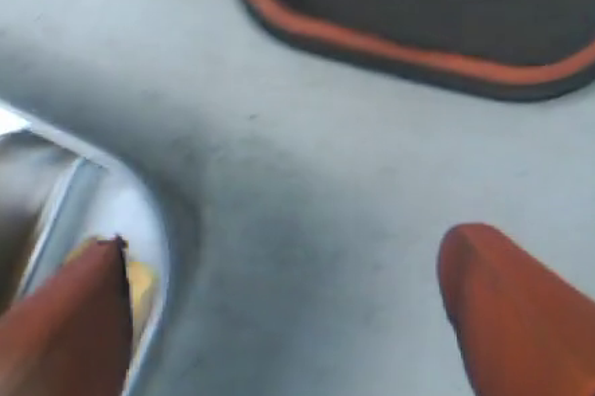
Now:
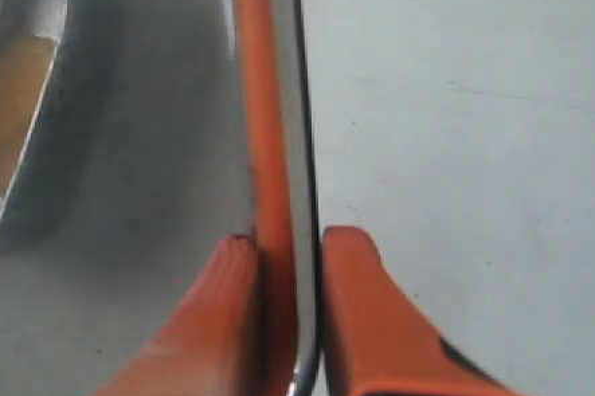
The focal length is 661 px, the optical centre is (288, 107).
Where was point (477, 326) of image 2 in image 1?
out of view
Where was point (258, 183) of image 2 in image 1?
moved
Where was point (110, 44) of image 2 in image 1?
[191, 254]
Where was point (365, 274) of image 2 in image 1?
on the gripper
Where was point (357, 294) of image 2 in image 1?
on the gripper
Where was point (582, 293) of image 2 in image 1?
out of view
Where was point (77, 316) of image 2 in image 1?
out of view
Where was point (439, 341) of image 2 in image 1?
on the gripper
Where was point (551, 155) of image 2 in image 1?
out of view
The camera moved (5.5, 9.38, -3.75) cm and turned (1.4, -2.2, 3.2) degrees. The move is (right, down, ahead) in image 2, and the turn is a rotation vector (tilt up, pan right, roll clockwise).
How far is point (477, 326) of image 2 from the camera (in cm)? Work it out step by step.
Same point in image 1: out of view, so can't triangulate
Estimated depth ~ 25.3 cm
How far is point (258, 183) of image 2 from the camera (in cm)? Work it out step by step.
Same point in image 1: it moved, so can't triangulate
Estimated depth ~ 10.4 cm
